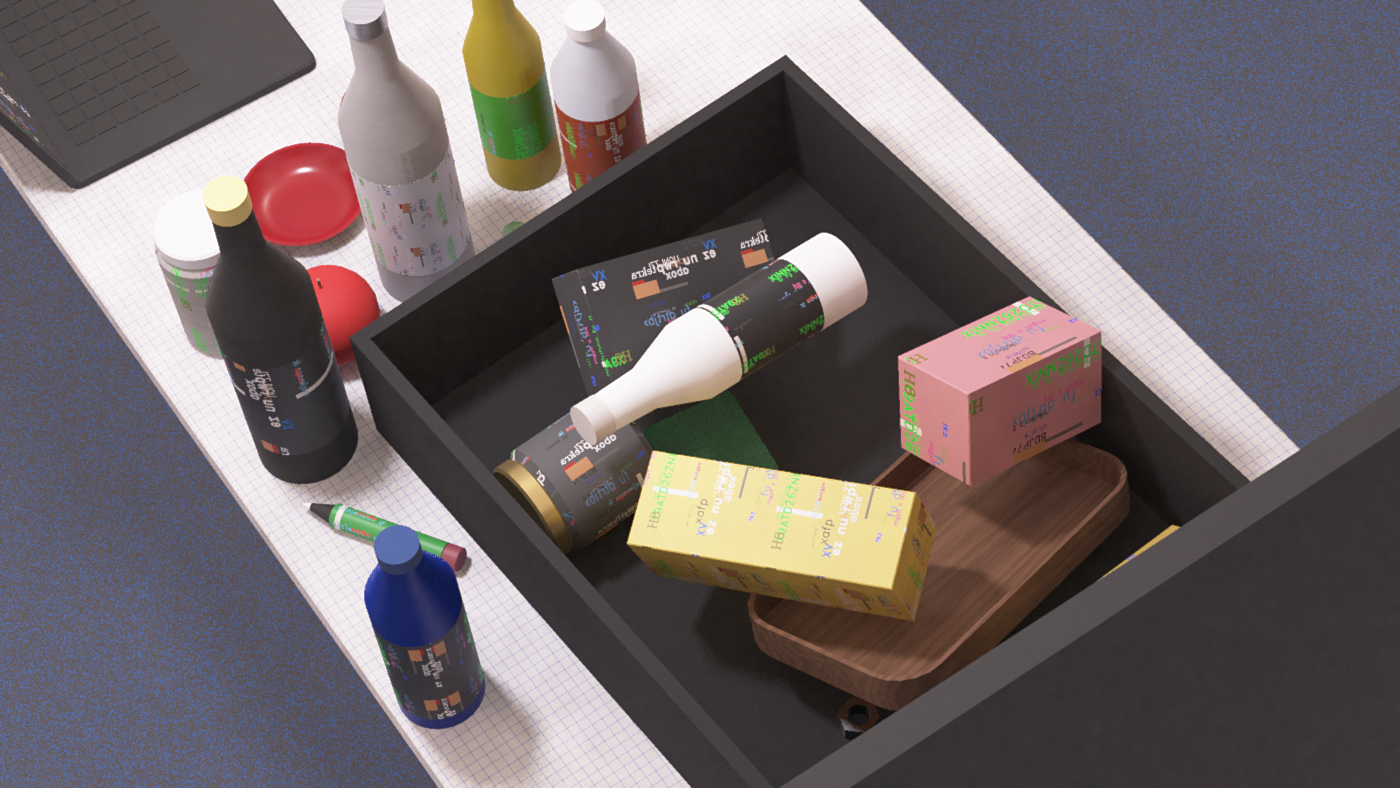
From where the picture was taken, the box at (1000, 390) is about 2.0m away.
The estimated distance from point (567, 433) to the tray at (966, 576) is 0.3m.
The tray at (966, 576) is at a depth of 2.0m.
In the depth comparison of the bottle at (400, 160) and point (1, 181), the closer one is the bottle at (400, 160).
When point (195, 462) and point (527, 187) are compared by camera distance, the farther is point (195, 462).
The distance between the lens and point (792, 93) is 2.2m.
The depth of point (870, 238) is 2.3m.
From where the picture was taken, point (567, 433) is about 2.1m away.
